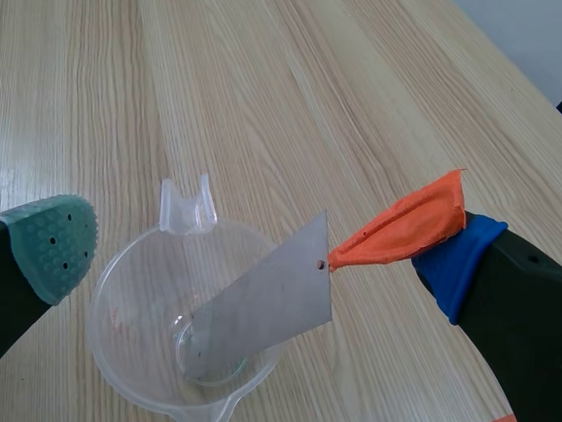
- i need the depth for the grey metal strip at (262,313)
- 18.4 cm
- Find the distance between the surface at (103,51) and the camera.
- 41.2 cm
- does the surface at (356,359) exceed 30 cm in distance from the camera
Write 1 for yes and 0 for no.
- 0
- How far away does the surface at (293,271) sit from the point where this was shot?
- 17.4 cm
- What is the depth value of the surface at (463,146)?
- 36.5 cm
- Quick sanity check: the surface at (256,173) more than 70 cm out from the camera? Write 1 for yes and 0 for no.
- 0
- Tell me the distance from the viewpoint to the surface at (161,229).
- 20.1 cm
- I'd like the distance from the camera to the surface at (431,303).
- 27.7 cm
